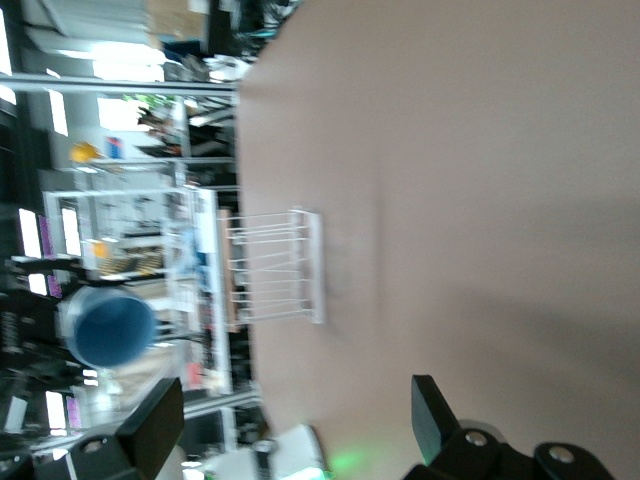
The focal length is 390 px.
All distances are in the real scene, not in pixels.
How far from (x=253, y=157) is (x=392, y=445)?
0.952 m

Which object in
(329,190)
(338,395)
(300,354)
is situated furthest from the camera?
(300,354)

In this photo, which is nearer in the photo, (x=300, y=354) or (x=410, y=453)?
(x=410, y=453)

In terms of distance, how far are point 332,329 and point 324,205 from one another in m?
0.245

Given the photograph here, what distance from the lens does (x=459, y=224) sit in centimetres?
41.0

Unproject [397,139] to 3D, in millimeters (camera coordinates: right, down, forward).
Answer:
(97, -132, 502)

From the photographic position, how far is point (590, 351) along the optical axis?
0.289 meters

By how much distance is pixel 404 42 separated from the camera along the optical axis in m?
0.466

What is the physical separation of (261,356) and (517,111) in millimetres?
1295

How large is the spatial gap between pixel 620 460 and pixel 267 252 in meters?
0.985

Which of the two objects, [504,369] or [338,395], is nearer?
[504,369]

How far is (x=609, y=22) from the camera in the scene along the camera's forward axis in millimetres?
259

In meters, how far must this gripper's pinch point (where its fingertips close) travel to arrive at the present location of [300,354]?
0.845

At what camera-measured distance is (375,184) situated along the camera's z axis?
0.563m

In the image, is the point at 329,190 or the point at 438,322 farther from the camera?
the point at 329,190

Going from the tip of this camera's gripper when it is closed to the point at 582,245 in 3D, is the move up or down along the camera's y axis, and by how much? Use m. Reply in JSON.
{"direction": "up", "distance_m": 0.057}

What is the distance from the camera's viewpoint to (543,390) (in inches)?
13.01

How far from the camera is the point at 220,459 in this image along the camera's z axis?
3.005 ft

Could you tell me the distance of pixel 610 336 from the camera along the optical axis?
0.903ft

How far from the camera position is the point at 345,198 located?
66.1 centimetres

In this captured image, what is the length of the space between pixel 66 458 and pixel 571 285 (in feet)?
1.079

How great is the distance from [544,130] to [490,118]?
6.0cm

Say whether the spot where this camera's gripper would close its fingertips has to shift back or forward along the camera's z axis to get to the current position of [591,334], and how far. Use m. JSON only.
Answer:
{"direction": "forward", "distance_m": 0.125}

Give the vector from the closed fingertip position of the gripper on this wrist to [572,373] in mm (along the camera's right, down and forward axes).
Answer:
(210, 45, 141)

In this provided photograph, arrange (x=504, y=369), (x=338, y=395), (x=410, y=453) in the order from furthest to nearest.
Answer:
(x=338, y=395), (x=410, y=453), (x=504, y=369)

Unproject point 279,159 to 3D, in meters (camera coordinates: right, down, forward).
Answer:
(-0.111, -0.211, 0.997)

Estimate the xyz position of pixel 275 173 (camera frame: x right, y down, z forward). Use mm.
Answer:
(-126, -183, 1039)
